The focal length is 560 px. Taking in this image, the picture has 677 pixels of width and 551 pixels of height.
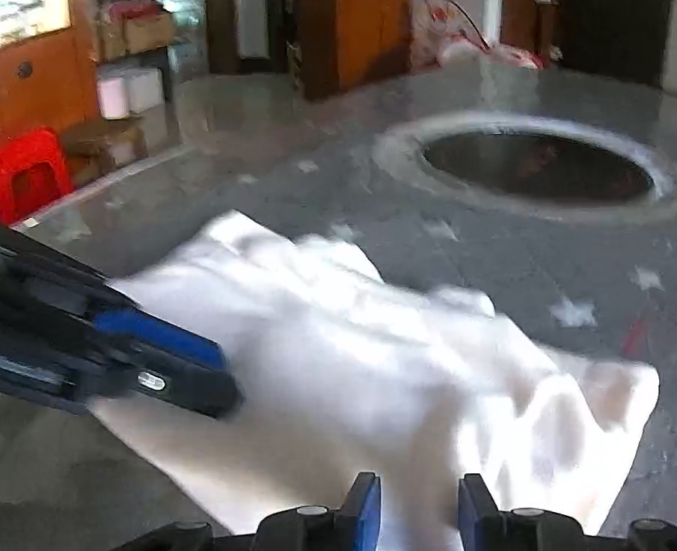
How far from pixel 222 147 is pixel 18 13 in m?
1.93

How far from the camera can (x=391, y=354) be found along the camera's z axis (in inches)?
9.43

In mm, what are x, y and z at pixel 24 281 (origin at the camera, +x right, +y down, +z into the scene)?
(-131, -2, 205)

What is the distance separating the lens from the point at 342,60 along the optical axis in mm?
3391

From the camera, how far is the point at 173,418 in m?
0.21

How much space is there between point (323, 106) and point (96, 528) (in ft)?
2.08

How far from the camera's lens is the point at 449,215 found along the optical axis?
1.326 ft

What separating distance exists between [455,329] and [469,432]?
0.207 ft

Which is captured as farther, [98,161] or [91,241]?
[98,161]

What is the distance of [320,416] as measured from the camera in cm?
20.8

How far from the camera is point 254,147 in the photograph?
1.912ft

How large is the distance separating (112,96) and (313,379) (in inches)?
157.83

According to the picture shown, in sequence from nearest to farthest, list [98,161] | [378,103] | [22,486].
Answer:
1. [22,486]
2. [378,103]
3. [98,161]

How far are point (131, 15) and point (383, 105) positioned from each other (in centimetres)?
377.3

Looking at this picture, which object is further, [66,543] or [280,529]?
[66,543]

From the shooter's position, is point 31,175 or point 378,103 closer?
point 378,103

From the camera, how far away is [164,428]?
0.683ft

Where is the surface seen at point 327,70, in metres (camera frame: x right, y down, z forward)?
(-0.103, -1.331, 3.443)

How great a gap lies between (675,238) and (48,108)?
2.20 metres

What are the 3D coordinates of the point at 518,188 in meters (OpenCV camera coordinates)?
(0.151, -0.077, 0.454)

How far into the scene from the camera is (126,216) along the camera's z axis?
0.45 m

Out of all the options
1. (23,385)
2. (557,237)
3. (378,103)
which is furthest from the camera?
(378,103)

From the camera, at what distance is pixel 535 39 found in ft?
12.14
